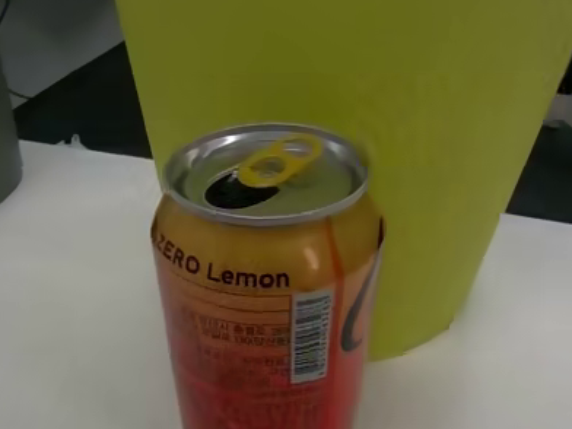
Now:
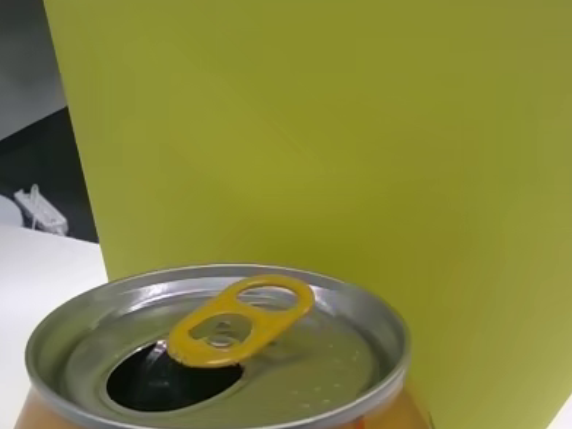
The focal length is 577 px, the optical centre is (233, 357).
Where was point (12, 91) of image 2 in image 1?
[49, 42]
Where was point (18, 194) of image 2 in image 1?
[60, 145]
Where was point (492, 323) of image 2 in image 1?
[410, 147]
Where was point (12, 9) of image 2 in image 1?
out of view
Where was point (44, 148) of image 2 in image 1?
[82, 98]
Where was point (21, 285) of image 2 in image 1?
[80, 192]
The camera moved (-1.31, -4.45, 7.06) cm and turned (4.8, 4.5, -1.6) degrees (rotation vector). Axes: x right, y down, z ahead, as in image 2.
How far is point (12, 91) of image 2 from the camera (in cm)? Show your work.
Match in image 1: (49, 42)
Lens distortion: too large to triangulate
Estimated depth ≈ 231.7 cm
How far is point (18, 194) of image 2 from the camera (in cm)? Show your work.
Match in image 1: (60, 145)
Lens distortion: small
Without the rotation = (60, 145) rotated by (-4.8, -4.5, 1.6) degrees = (20, 188)
Disparity in y = 188 - 194 = -6 px, too small to triangulate
Estimated depth ≈ 204.8 cm
